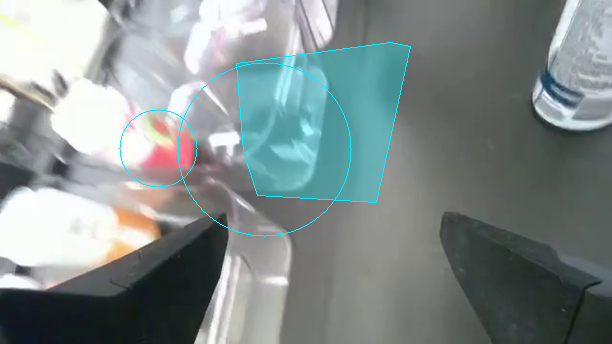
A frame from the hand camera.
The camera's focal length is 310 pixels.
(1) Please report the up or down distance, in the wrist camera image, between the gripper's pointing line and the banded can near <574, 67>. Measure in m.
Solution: 0.053 m up in the wrist view.
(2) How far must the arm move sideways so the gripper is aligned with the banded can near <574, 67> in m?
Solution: From here, 0.145 m right.
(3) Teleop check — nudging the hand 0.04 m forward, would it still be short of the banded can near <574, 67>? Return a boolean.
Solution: true
